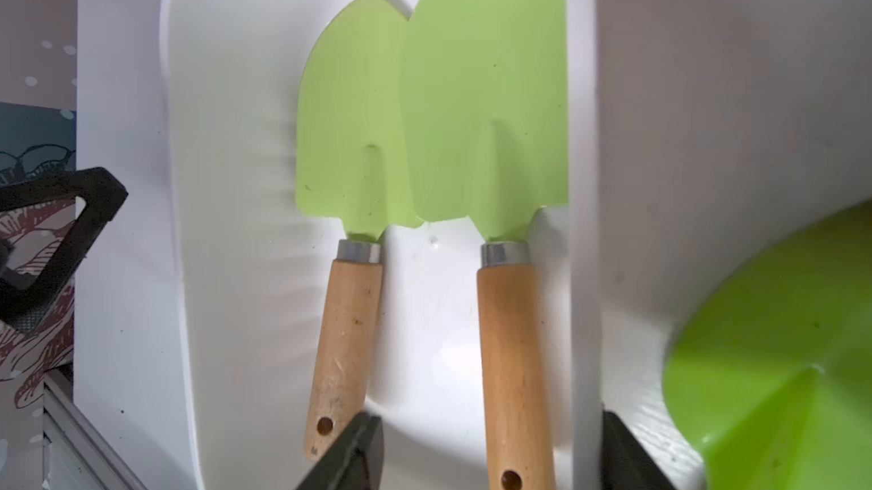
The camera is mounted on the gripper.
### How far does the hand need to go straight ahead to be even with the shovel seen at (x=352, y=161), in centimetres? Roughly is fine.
9 centimeters

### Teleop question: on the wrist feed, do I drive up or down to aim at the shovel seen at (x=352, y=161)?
up

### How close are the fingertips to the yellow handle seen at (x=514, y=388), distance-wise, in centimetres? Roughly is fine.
3 centimeters

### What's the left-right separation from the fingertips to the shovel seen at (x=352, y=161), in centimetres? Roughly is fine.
left 6 centimeters

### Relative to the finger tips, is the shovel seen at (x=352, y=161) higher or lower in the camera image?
higher

